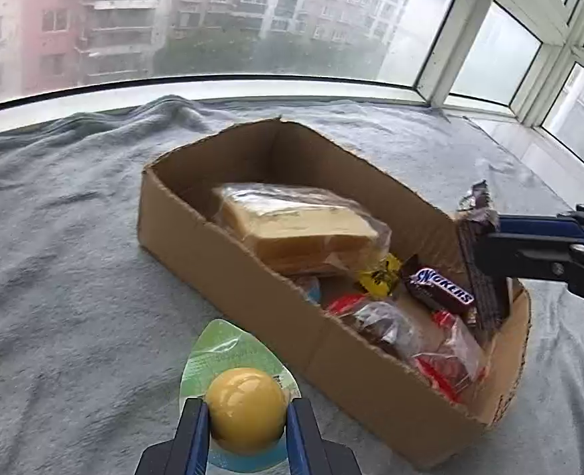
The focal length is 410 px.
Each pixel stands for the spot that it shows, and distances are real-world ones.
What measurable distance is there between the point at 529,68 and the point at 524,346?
1.323 metres

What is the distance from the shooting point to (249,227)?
0.246 meters

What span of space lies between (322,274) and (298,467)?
0.622 ft

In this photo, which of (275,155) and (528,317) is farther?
(275,155)

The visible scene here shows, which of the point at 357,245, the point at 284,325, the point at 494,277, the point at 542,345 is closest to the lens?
the point at 494,277

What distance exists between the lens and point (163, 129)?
0.409 metres

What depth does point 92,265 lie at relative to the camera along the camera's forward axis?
0.819 feet

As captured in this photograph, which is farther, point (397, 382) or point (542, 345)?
point (542, 345)

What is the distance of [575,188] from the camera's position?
0.930 m

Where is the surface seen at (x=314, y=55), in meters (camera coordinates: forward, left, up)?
(0.595, -0.039, 0.282)

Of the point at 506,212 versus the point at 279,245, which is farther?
the point at 506,212

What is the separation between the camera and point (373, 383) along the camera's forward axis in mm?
199

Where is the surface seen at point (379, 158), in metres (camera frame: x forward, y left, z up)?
(0.517, -0.113, 0.103)

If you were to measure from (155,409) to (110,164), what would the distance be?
0.756 ft

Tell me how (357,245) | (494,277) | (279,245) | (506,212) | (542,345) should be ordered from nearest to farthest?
(494,277)
(279,245)
(357,245)
(542,345)
(506,212)

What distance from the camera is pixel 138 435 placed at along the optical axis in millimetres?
178

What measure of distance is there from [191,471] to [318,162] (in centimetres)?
30.9

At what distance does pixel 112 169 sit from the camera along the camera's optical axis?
0.332 m

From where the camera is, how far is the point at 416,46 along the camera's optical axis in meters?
0.735

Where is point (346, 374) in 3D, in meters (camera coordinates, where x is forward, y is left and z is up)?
(0.208, -0.030, -0.071)

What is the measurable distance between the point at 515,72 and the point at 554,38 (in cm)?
19.7

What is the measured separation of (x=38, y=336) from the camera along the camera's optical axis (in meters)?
0.198

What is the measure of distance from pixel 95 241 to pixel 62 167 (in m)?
0.104
